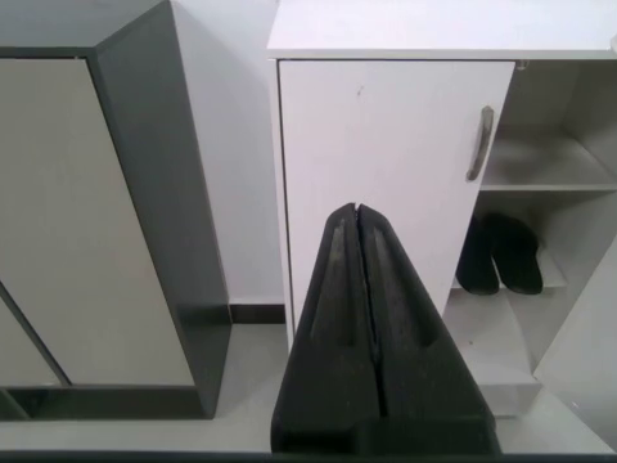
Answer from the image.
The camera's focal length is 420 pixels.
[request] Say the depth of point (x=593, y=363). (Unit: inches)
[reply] It's 23.3 inches away.
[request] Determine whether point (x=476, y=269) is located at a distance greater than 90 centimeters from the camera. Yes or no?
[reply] no
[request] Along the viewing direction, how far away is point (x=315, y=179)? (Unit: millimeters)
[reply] Estimated at 458 millimeters.
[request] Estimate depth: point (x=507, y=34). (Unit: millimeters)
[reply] Estimated at 409 millimeters.
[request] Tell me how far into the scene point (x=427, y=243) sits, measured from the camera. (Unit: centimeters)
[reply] It's about 51.3 centimeters away.
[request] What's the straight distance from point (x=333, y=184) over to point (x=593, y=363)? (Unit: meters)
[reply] Straight line: 0.482 meters.
